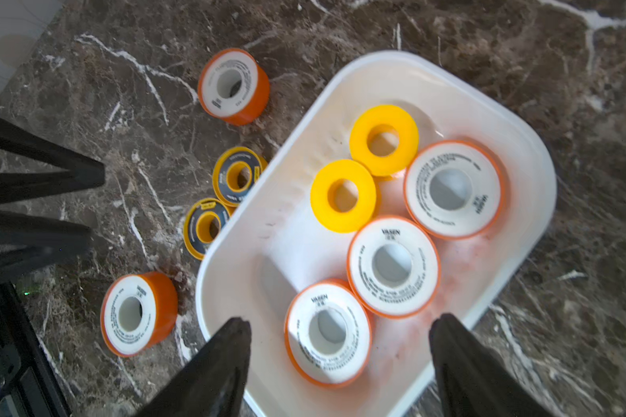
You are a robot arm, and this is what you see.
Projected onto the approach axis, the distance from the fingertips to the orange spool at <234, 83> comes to 0.24 m.
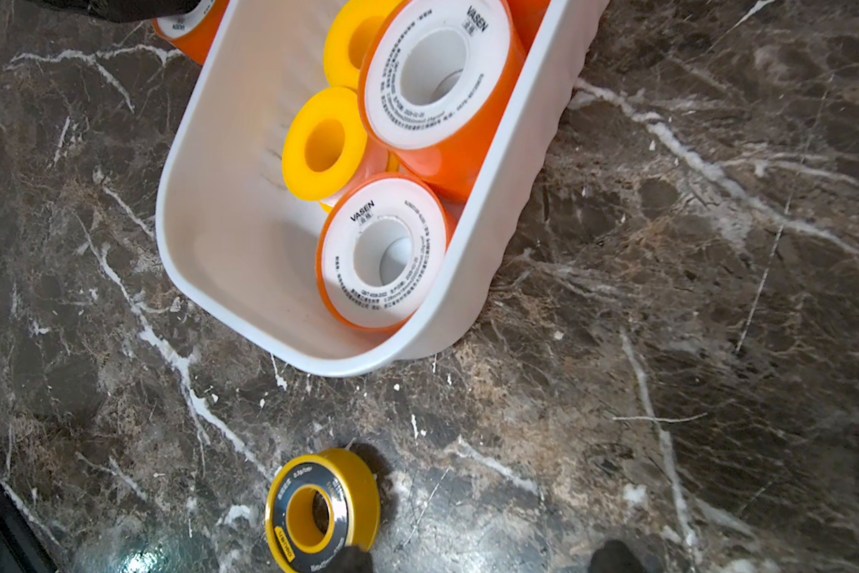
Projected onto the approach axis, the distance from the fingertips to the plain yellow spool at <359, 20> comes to 0.20 m.
